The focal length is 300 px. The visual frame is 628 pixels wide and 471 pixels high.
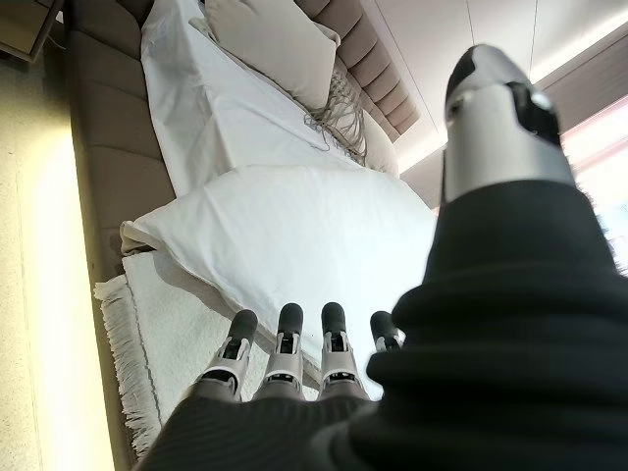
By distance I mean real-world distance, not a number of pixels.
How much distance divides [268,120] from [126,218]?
52.9 cm

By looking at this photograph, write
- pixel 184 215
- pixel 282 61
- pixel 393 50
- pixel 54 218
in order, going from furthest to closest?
pixel 393 50 → pixel 282 61 → pixel 54 218 → pixel 184 215

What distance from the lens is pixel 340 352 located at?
133 millimetres

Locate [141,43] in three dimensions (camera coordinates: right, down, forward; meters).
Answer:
(-0.536, -0.605, 0.949)

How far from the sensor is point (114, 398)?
490mm

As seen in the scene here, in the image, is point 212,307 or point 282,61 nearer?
point 212,307

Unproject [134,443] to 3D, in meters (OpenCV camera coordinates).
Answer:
(-0.265, 0.306, 0.447)

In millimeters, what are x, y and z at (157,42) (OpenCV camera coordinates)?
(-468, -584, 914)

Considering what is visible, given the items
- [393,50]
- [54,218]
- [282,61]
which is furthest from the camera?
[393,50]

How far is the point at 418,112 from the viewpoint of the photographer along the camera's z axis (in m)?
2.606

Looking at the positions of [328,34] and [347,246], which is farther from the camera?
[328,34]

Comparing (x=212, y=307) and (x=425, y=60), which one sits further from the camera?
(x=425, y=60)

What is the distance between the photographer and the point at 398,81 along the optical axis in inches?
79.51

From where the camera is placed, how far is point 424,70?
2.223 metres

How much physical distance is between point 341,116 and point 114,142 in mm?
1045

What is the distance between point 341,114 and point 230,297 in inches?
48.29

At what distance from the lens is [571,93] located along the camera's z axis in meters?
2.580

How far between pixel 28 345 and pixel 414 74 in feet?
8.201

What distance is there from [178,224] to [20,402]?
1.471ft

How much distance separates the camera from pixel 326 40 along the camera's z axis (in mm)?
1431

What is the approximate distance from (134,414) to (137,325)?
0.437ft

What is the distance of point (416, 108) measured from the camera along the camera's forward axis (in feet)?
7.756

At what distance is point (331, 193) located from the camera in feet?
2.429
